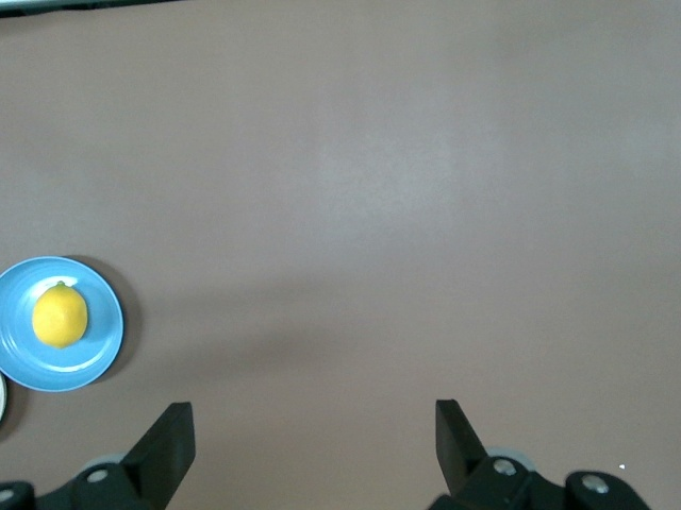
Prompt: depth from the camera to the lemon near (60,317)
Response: Roughly 55.4 centimetres.

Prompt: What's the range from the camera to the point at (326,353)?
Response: Roughly 63.3 centimetres.

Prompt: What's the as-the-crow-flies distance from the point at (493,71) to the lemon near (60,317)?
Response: Roughly 70.8 centimetres.

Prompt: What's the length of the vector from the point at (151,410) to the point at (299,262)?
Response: Roughly 32.5 centimetres.

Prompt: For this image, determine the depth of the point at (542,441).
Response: Roughly 65.5 centimetres.

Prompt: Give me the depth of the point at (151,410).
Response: Roughly 63.2 centimetres.

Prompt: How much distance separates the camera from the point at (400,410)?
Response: Roughly 64.4 centimetres.

